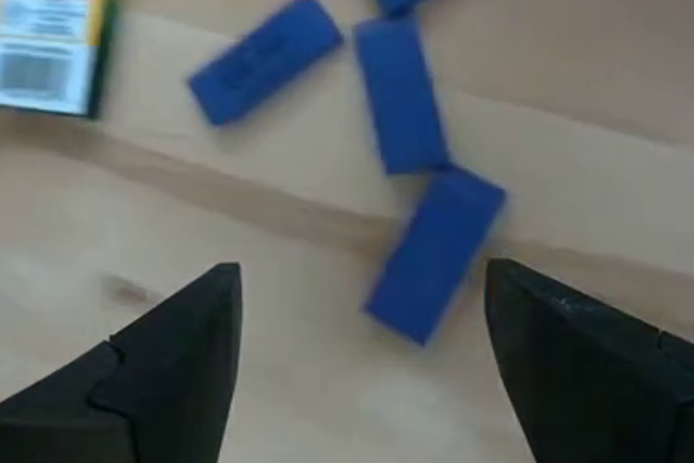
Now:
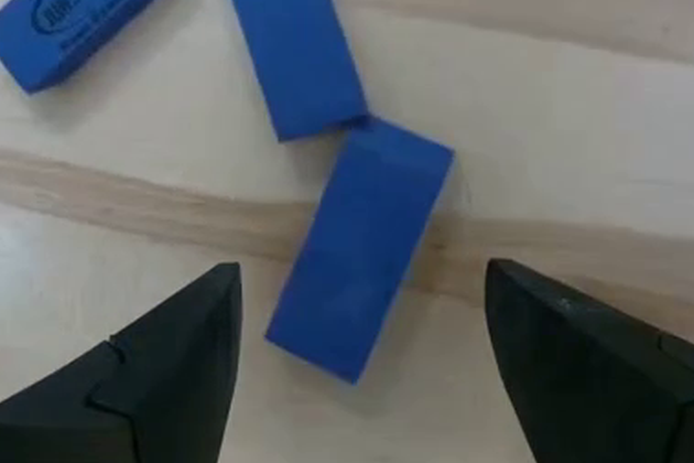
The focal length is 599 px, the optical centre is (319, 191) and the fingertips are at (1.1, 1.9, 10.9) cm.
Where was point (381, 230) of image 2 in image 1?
[451, 242]
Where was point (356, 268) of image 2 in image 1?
[428, 267]
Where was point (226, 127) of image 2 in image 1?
[348, 162]
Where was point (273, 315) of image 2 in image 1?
[371, 294]
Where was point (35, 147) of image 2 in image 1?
[212, 163]
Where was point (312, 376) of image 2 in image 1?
[393, 340]
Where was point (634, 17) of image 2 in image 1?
[645, 112]
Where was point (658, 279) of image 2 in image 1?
[652, 297]
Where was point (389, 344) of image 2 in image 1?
[452, 323]
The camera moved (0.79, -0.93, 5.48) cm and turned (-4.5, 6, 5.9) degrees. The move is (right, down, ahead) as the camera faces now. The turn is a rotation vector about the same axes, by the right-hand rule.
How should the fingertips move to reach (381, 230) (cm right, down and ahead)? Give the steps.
Match in image 1: (451, 242)
Lens distortion: small
Without the rotation = (451, 242) rotated by (4.5, -6, -5.9) degrees = (388, 184)
Parallax in y = 184 - 230 = -46 px
Pixels from centre = 184 - 191 = -7 px
Depth = (focal length × move down - pixels from centre × move ahead) / parallax = (599 × (-0.93) - (-7) × 5.48) / (-46) = (-557.07 - (-38.36)) / (-46) = -518.71 / (-46) = 11.3 cm
Right of the camera = (x - centre x) × depth / focal length = (381 - 319) × 11.3 / 599 = 1.2 cm
Down from the camera = (y - centre y) × depth / focal length = (230 - 191) × 11.3 / 599 = 0.7 cm
From the fingertips = (right, down, depth) - fingertips = (1.2, 0.7, 11.3) - (1.1, 1.9, 10.9) = (0.1, -1.2, 0.4) cm
Would the fingertips close on that exact spot? maybe
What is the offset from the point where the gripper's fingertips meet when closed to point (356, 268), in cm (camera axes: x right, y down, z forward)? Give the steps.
Match in image 1: (428, 267)
Lens distortion: small
Without the rotation = (428, 267) rotated by (4.5, -6, -5.9) degrees = (368, 211)
Parallax in y = 211 - 268 = -57 px
Pixels from centre = 211 - 191 = 20 px
Depth = (focal length × move down - pixels from centre × move ahead) / parallax = (599 × (-0.93) - 20 × 5.48) / (-57) = (-557.07 - 109.6) / (-57) = -666.67 / (-57) = 11.7 cm
Right of the camera = (x - centre x) × depth / focal length = (356 - 319) × 11.7 / 599 = 0.7 cm
Down from the camera = (y - centre y) × depth / focal length = (268 - 191) × 11.7 / 599 = 1.5 cm
From the fingertips = (right, down, depth) - fingertips = (0.7, 1.5, 11.7) - (1.1, 1.9, 10.9) = (-0.4, -0.4, 0.8) cm
Would the fingertips close on that exact spot? maybe
